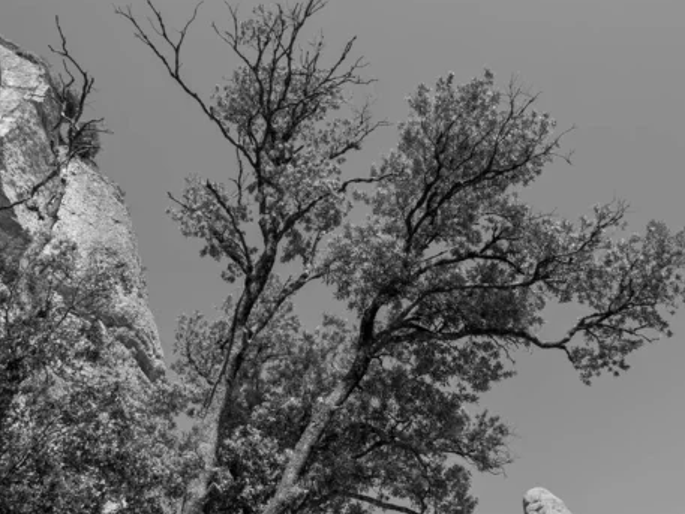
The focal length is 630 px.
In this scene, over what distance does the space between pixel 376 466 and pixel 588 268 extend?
394 inches

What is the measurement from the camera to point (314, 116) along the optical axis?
23.0 metres

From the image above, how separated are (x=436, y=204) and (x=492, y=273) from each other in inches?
118

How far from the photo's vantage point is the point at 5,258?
1421 cm

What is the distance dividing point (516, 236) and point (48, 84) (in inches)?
1796

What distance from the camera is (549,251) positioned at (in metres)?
19.3

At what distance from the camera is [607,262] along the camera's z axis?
18845 mm

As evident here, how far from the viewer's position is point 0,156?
136 ft

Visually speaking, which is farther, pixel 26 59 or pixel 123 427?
pixel 26 59

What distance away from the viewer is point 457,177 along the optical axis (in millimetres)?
20717

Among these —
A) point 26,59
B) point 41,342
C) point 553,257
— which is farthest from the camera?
point 26,59

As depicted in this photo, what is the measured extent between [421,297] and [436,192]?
3.58 metres

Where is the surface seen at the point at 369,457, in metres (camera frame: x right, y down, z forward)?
(0.99, 7.28, 22.40)

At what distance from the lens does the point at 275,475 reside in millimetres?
20615

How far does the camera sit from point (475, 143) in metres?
20.0

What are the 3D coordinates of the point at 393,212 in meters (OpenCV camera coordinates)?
(1.78, -1.55, 21.68)

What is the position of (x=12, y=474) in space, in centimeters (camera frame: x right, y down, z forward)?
(-637, 420, 1206)

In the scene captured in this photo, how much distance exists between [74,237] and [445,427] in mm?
34865

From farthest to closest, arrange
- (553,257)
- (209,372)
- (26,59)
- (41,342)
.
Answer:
(26,59), (209,372), (553,257), (41,342)

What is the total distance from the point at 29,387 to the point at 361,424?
473 inches

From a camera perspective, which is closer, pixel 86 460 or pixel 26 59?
pixel 86 460

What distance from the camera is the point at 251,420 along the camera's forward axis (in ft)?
74.2

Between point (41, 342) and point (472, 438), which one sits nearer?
point (41, 342)
